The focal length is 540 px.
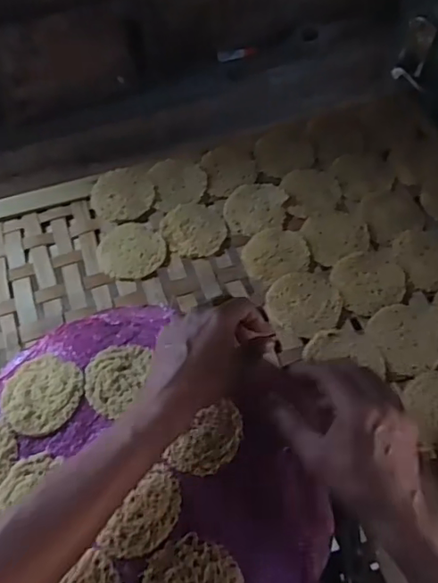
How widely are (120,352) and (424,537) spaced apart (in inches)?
11.99

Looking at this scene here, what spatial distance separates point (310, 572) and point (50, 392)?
0.274 m

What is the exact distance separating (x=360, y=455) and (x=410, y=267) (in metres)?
0.285

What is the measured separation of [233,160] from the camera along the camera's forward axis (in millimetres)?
694

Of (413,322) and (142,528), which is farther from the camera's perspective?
(413,322)

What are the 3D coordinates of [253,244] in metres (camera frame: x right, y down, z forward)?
(0.040, -0.055, 0.635)

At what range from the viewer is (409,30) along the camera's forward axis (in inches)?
27.67

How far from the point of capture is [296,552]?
0.435 meters

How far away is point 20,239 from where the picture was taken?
2.151 feet

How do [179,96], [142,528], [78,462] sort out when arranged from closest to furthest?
[78,462] < [142,528] < [179,96]

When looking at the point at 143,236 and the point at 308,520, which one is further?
the point at 143,236

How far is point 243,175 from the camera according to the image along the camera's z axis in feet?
2.255

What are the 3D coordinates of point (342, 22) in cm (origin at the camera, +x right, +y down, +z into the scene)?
(22.2, -48.3, 97.9)

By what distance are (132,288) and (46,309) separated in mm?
99

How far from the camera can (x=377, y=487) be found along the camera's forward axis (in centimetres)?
38.6

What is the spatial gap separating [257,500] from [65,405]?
0.630ft

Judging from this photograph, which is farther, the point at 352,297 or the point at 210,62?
the point at 210,62

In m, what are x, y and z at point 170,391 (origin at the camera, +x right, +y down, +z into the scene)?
(-0.038, 0.079, 0.419)

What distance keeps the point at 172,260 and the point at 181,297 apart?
0.054m

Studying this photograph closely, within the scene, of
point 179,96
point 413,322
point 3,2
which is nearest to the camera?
point 413,322

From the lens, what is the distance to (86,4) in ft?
2.737

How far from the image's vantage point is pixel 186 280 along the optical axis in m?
0.617

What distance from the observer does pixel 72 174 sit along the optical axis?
0.967 meters
